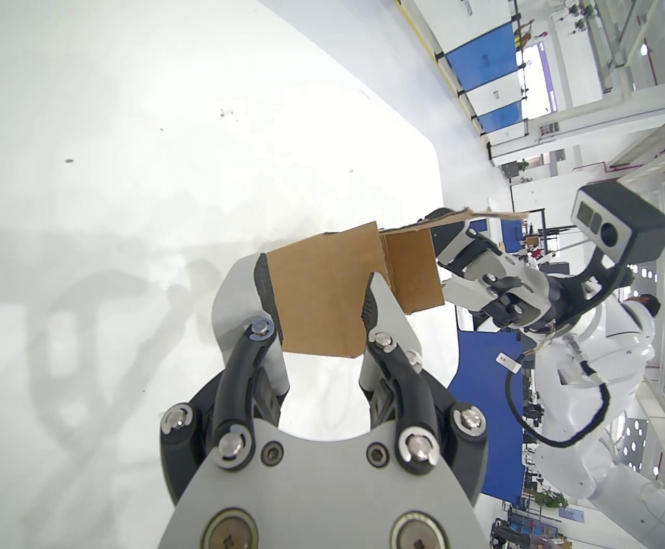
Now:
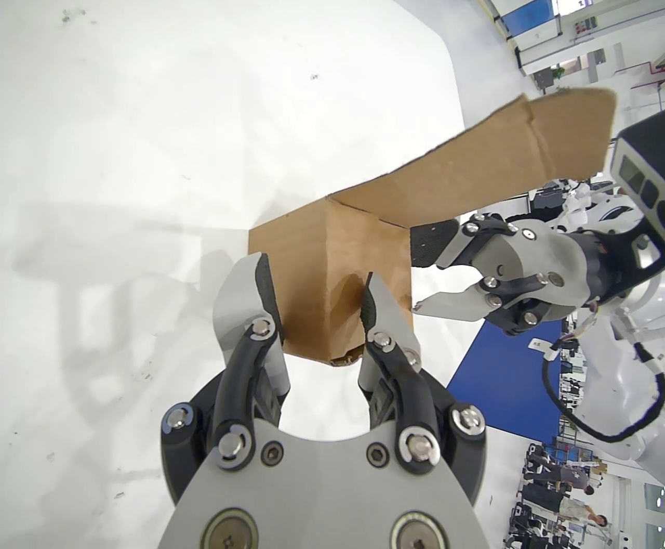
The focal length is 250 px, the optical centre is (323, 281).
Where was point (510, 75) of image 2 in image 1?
[482, 164]
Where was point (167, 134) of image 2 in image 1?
[269, 200]
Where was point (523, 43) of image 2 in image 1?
[494, 139]
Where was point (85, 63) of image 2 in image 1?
[231, 148]
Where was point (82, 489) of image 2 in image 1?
hidden
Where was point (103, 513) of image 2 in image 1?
hidden
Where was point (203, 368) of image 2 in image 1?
hidden
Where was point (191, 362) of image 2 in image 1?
hidden
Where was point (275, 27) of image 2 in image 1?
[332, 136]
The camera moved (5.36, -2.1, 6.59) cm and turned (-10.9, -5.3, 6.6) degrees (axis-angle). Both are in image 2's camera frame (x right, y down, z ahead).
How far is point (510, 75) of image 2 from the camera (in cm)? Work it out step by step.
In image 1: (482, 164)
Lens distortion: too large to triangulate
Depth ≈ 397.9 cm
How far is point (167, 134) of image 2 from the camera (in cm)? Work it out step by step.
In image 1: (269, 200)
Lens distortion: too large to triangulate
Depth ≈ 14.1 cm
